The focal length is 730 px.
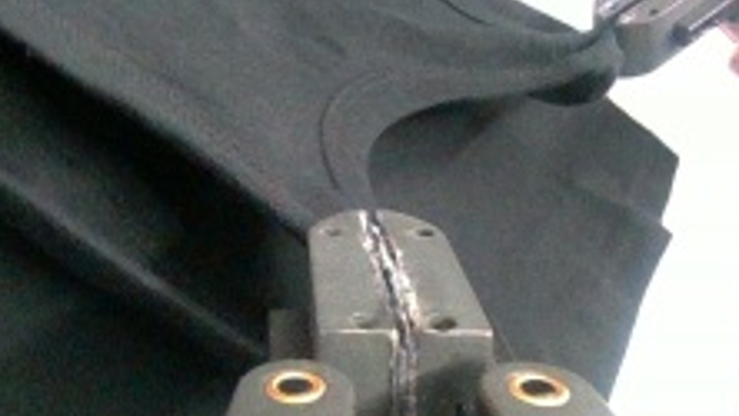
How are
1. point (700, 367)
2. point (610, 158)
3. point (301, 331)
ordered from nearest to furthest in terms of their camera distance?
point (301, 331)
point (700, 367)
point (610, 158)

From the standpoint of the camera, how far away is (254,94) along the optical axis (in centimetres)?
20.0

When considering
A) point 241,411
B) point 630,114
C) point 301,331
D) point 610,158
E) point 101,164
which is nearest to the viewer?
point 241,411

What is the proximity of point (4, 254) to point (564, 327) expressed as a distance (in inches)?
6.60

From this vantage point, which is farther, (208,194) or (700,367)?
(700,367)

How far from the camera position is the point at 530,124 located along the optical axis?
0.30 meters

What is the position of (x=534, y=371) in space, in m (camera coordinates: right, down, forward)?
(0.017, 0.017, 0.076)

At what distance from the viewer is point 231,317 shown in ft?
0.54

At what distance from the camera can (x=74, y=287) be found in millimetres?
151

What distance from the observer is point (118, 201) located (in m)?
0.17

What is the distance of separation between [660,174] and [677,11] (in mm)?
116

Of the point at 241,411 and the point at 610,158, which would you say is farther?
the point at 610,158

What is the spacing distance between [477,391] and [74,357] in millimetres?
94

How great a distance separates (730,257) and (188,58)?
265 mm

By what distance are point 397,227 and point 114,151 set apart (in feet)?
0.30

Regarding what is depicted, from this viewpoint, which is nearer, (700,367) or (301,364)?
(301,364)

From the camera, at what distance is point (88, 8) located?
0.19 metres

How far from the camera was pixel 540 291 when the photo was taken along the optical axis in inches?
9.45

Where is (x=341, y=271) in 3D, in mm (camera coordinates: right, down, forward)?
(-4, 8, 96)

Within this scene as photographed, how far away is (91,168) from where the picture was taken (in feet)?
0.56

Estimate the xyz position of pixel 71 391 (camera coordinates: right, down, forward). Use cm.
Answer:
(-5.6, 3.4, 13.0)

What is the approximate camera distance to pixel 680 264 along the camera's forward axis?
0.31 meters

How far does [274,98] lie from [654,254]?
0.555ft
